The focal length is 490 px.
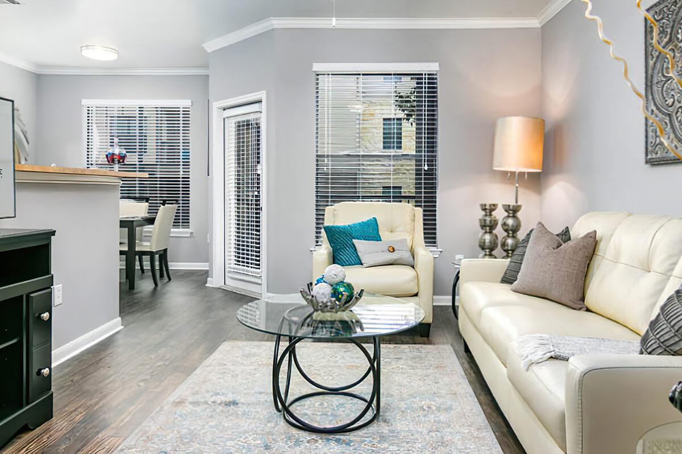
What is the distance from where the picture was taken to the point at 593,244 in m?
2.60

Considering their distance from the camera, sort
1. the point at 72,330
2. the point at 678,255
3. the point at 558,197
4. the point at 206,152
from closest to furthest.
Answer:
the point at 678,255 → the point at 72,330 → the point at 558,197 → the point at 206,152

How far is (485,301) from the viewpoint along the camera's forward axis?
2686mm

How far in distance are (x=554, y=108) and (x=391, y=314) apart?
9.50 ft

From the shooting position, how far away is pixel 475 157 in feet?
15.3

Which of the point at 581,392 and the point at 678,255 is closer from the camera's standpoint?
the point at 581,392

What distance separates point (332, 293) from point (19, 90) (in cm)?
606

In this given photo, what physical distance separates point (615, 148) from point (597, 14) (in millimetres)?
1065

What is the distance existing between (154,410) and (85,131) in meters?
5.48

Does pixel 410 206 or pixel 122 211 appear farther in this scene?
pixel 122 211

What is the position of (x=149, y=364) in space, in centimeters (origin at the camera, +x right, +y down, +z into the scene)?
(-116, 83, 294)

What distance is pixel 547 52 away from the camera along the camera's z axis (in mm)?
4477

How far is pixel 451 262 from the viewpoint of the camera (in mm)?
4703

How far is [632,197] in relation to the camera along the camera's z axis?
3027 millimetres

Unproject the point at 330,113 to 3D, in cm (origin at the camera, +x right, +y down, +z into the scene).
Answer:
(-10, -111, 475)

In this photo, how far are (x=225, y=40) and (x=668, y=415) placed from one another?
5094 millimetres

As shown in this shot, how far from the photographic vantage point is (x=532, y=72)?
4613 millimetres

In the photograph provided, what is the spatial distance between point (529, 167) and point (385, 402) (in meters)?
2.61

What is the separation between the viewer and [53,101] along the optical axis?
21.6 ft

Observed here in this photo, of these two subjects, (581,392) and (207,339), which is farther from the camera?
(207,339)

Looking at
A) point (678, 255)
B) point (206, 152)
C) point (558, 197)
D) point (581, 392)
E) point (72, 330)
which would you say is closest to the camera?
point (581, 392)

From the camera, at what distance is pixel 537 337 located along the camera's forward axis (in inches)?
73.6

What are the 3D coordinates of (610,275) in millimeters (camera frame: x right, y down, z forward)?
(1314, 237, 2369)
